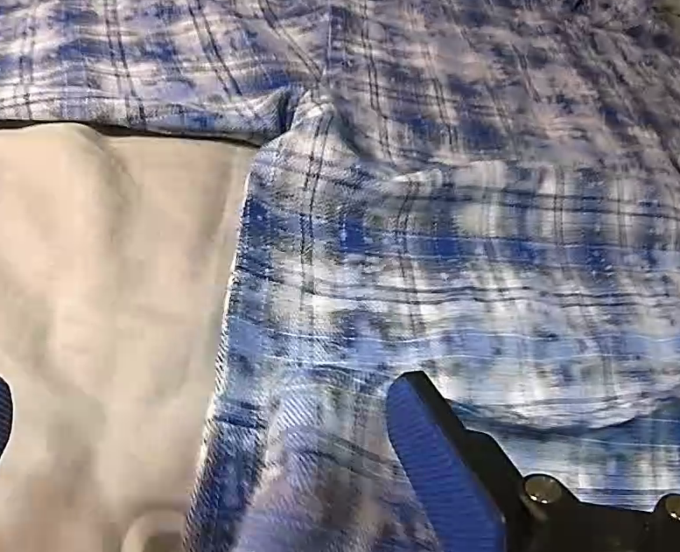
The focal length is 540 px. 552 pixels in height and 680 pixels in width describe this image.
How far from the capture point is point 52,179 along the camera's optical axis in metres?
0.196

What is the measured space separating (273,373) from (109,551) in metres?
0.075

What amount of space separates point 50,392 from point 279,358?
0.076 m

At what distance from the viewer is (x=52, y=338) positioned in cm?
16.1

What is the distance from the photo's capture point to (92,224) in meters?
0.189

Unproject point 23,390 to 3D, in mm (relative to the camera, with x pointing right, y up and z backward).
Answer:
(-98, -39, -147)

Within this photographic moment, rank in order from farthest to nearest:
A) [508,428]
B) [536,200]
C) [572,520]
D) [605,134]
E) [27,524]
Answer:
1. [605,134]
2. [536,200]
3. [508,428]
4. [27,524]
5. [572,520]

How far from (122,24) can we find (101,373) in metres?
0.232

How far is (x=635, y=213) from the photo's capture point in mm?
265

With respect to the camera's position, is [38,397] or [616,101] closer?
[38,397]

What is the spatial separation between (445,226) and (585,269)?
0.075 metres

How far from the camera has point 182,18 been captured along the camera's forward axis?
295 millimetres

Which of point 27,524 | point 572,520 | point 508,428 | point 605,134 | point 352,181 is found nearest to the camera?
point 572,520

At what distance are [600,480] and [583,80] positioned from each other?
315 mm

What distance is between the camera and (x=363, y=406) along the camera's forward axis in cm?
16.9

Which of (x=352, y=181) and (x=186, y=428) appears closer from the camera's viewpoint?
(x=186, y=428)

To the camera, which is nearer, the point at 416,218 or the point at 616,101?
the point at 416,218

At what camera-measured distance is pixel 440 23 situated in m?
0.385

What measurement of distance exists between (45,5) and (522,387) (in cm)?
34.7

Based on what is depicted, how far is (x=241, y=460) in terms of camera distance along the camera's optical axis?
149 mm

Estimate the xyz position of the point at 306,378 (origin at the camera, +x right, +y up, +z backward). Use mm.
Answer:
(-10, -33, -172)

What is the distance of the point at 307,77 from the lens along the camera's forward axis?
0.286 metres

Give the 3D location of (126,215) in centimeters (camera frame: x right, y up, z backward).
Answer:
(-8.2, 2.3, -19.6)
